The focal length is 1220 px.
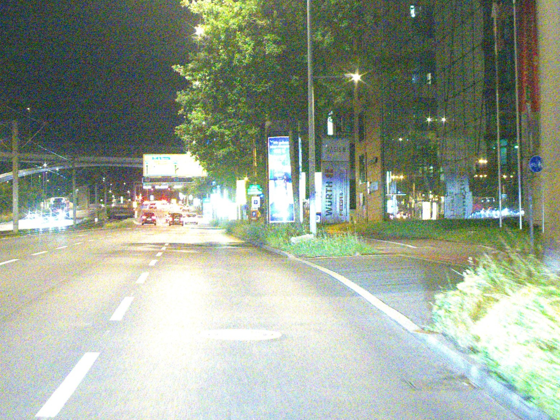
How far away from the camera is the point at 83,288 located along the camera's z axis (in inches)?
736

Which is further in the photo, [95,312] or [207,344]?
[95,312]

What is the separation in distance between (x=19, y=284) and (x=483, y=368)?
36.7 ft

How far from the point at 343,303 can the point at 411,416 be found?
7.93m

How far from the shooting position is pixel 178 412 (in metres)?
8.30

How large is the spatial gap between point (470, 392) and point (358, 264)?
15230 mm

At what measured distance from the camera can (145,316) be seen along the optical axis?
47.4ft

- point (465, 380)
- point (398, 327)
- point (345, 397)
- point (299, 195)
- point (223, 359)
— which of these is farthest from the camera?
point (299, 195)

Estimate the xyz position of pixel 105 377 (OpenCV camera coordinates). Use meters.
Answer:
(-1.40, 1.33, 9.75)

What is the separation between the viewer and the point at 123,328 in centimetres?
1326

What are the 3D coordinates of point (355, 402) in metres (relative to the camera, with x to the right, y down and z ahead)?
(0.54, 1.37, 8.75)

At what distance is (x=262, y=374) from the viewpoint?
32.9 feet

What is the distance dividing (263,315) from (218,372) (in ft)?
14.7

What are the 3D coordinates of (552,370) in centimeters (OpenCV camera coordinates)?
(173, 101, 781)

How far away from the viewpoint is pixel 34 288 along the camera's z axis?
727 inches

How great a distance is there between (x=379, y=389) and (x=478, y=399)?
786 mm

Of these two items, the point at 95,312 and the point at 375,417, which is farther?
the point at 95,312

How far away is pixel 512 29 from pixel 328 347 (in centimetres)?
3108

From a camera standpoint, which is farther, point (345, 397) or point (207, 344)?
point (207, 344)

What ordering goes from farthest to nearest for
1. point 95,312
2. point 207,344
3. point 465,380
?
point 95,312
point 207,344
point 465,380

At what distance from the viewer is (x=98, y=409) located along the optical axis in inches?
329

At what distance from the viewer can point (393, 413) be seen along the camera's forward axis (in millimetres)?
8325

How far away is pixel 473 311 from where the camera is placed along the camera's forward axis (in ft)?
37.5
